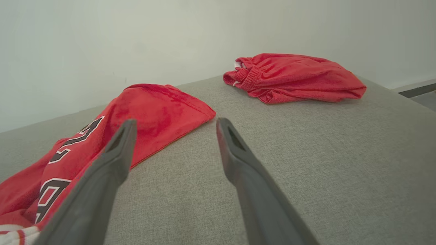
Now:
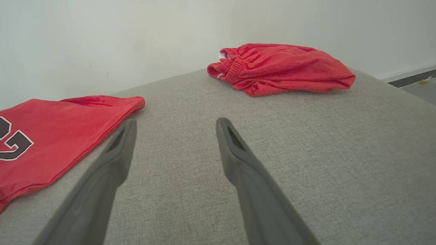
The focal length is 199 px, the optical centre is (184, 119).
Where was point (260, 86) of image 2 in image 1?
[274, 94]
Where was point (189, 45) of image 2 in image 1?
[204, 52]
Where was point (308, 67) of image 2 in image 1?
[321, 77]
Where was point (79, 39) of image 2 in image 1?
[101, 46]
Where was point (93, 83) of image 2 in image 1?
[111, 87]
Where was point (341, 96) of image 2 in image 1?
[352, 106]
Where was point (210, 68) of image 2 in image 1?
[225, 76]
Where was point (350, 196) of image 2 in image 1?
[359, 197]
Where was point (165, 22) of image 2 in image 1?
[182, 31]
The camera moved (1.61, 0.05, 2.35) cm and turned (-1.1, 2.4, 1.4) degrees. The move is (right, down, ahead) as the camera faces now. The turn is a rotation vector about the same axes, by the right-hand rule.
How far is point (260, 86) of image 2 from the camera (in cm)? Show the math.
Match in image 1: (274, 94)
Lens distortion: small
Corrected for the turn = (274, 94) rotated by (1.1, -2.4, -1.4) degrees = (264, 89)
Shift in x = 264 - 260 = 4 px, too small to triangulate
Estimated depth ≈ 28.3 cm
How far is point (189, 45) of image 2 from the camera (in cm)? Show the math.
Match in image 1: (204, 52)
Lens distortion: small
Corrected for the turn = (204, 52) rotated by (1.1, -2.4, -1.4) degrees = (194, 48)
Shift in x = 194 - 189 = 5 px, too small to triangulate
Estimated depth ≈ 57.7 cm
